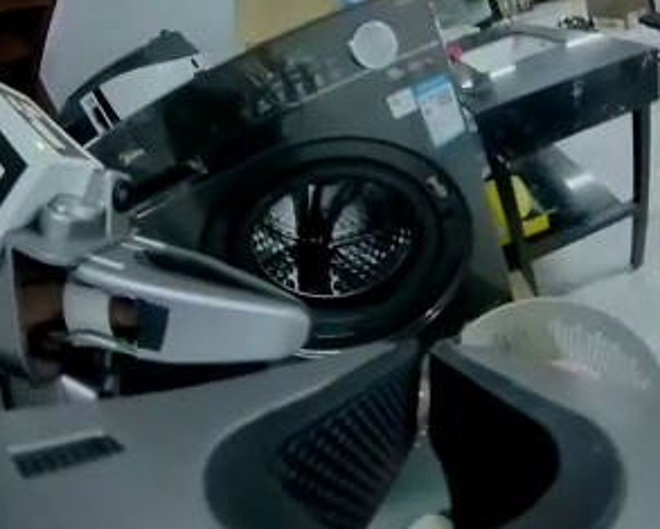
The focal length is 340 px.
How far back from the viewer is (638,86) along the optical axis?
492 millimetres

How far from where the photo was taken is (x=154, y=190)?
0.510m

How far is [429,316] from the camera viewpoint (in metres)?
0.740

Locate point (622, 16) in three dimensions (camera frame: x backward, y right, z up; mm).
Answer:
(-2187, 3225, 2715)

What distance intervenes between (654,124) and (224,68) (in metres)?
2.295

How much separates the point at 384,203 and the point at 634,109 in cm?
66.0

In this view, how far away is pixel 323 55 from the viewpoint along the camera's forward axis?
400 mm

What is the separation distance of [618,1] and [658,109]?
233.2 centimetres

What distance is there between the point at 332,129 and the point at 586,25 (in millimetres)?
4470

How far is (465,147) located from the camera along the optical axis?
1.632ft

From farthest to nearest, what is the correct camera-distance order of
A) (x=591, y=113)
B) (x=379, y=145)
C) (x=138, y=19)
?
(x=138, y=19)
(x=591, y=113)
(x=379, y=145)

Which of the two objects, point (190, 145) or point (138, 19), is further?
point (138, 19)

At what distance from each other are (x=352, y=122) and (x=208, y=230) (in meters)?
0.282

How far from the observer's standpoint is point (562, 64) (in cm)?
57.6

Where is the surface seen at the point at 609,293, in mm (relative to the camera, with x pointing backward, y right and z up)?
(-985, 984, -165)

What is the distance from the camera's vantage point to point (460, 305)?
0.741 m

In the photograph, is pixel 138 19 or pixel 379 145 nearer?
pixel 379 145

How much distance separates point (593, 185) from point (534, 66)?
1.743 feet

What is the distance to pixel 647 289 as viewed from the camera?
897 millimetres

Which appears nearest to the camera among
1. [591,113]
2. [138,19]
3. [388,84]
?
[388,84]

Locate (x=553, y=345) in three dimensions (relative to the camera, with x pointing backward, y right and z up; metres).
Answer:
(-0.597, 0.429, -0.186)

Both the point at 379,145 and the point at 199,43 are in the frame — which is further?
the point at 199,43

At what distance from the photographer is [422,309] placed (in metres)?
0.737
